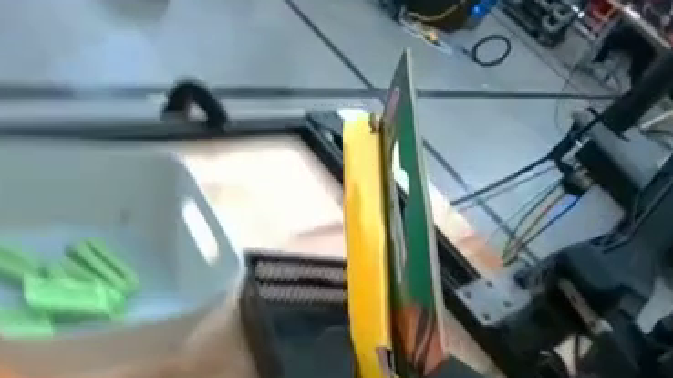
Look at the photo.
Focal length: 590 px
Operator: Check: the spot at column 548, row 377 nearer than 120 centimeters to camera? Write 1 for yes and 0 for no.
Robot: 1
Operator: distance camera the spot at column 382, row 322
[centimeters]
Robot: 9.3
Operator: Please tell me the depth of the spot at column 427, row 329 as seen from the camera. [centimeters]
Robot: 9.0
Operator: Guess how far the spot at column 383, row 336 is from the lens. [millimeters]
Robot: 92
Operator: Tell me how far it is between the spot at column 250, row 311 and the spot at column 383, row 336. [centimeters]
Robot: 39.1
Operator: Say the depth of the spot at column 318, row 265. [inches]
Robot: 20.5
